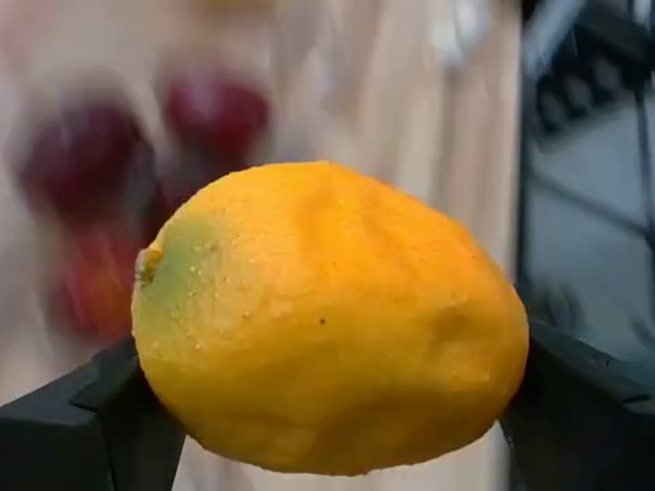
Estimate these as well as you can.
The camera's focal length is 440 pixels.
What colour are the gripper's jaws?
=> Black
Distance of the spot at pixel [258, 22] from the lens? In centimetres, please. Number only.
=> 39.9
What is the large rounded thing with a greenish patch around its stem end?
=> A mango-like fruit
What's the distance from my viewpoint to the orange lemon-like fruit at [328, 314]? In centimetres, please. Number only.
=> 6.5
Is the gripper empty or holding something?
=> Holding something
